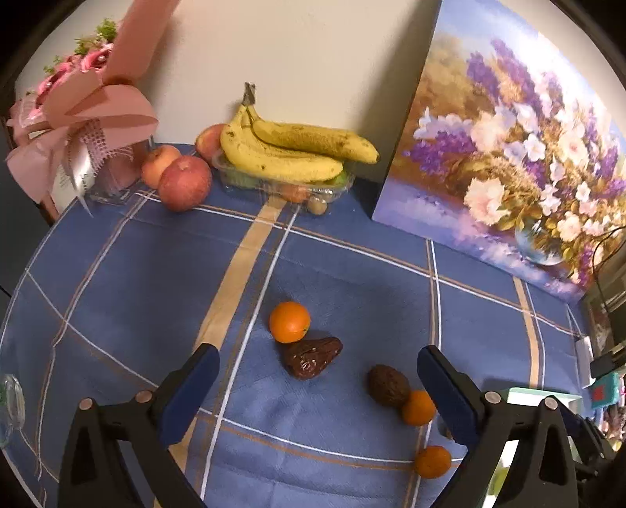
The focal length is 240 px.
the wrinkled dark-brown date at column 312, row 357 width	1.3 inches
